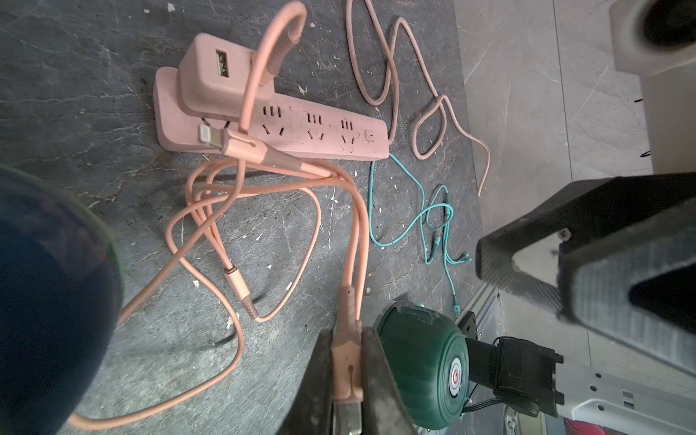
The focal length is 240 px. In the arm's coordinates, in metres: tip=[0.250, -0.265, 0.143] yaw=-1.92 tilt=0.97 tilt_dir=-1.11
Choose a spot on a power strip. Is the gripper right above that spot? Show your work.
Power strip: pixel (301, 128)
Spot straight below the gripper: (227, 301)
Error right in the picture: about 0.038 m
Error up in the picture: about 0.132 m
Picture right, in the arm's axes = (cos(yaw), sin(yaw)) = (cos(-1.92), sin(-1.92)) = (-0.342, -0.940)
Picture up, in the arm's axes = (-sin(yaw), cos(yaw)) = (0.940, -0.342)
Move = error right * picture right + error up * picture up = 0.038 * (-0.342, -0.940) + 0.132 * (0.940, -0.342) = (0.111, -0.081) m
New position = tip + move = (0.250, -0.265) + (0.111, -0.081) = (0.361, -0.346) m
Distance to move = sqrt(0.111^2 + (-0.081)^2) = 0.137 m
Lined up (within 0.02 m)? 0.137 >= 0.02, so no
